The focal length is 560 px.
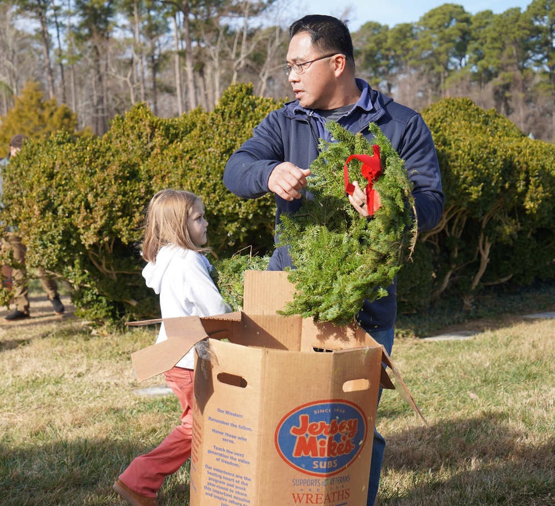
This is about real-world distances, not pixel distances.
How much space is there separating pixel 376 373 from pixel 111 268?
14.5 feet

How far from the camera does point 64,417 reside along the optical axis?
3740 millimetres

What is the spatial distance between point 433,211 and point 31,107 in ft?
71.4

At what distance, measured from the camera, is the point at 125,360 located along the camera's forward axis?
16.8ft

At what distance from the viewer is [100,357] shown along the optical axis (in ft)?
17.1

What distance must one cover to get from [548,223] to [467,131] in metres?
2.08

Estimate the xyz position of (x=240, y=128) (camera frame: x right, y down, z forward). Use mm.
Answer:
(-361, -1202, 5379)

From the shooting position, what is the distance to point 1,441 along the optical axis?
3.39 meters

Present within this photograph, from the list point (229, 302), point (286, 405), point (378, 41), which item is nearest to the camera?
point (286, 405)

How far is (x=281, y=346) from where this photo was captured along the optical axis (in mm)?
2027

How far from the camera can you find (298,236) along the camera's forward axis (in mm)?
1922

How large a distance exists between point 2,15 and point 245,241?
98.3 ft

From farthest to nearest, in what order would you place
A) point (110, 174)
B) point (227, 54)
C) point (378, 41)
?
point (378, 41) → point (227, 54) → point (110, 174)

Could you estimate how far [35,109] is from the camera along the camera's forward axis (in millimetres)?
20688

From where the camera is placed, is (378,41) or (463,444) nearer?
(463,444)

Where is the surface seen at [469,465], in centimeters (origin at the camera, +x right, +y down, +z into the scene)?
(105, 116, 305)

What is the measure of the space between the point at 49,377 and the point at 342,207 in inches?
147

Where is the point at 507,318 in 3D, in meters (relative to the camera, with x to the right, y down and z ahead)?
(2.96, 0.84, 7.18)

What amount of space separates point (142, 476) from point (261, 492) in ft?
4.19

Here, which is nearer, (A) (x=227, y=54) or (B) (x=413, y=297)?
(B) (x=413, y=297)

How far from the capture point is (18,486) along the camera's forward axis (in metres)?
2.85

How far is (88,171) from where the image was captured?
5320 mm

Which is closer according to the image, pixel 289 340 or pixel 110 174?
pixel 289 340
